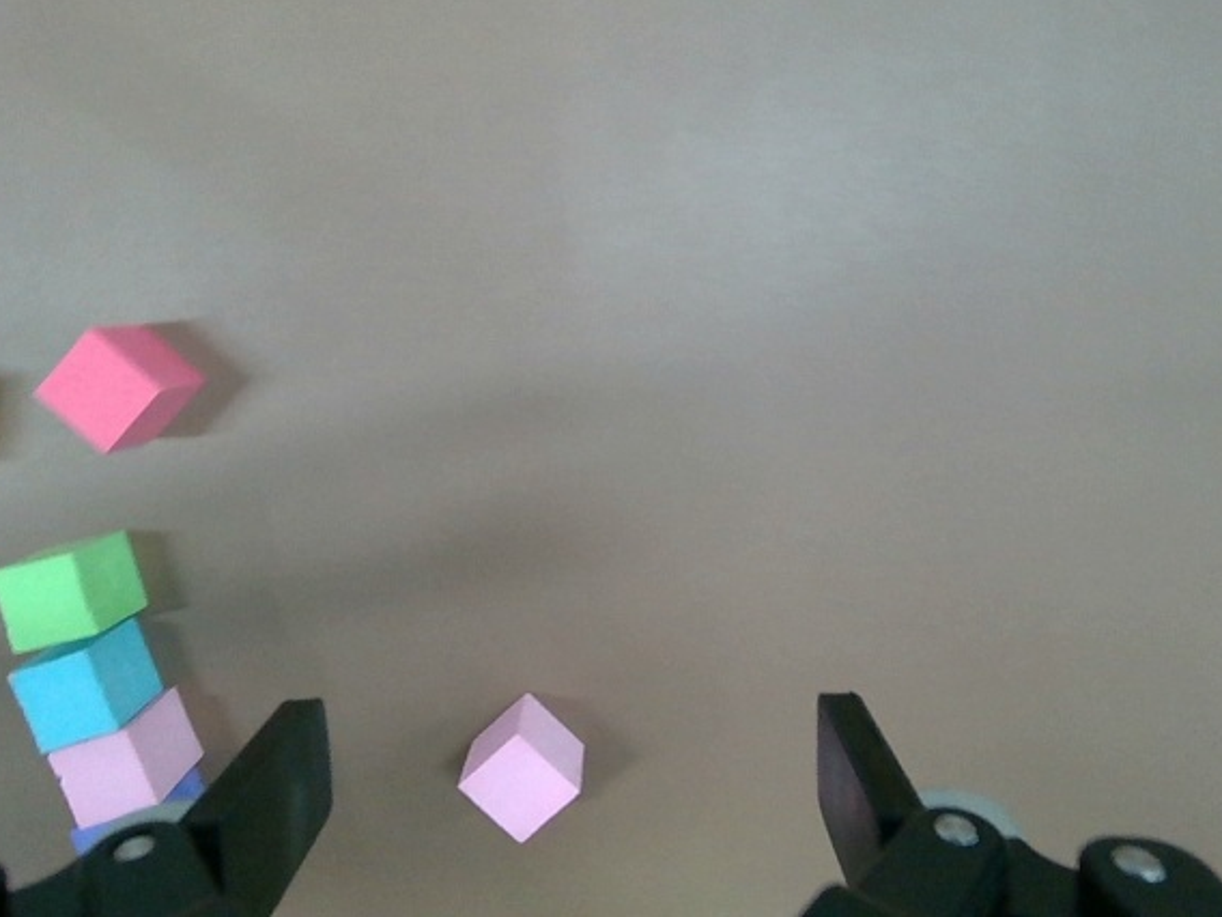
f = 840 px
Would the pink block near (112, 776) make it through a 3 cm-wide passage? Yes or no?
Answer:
no
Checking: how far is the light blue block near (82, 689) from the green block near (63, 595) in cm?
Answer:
~6.7 cm
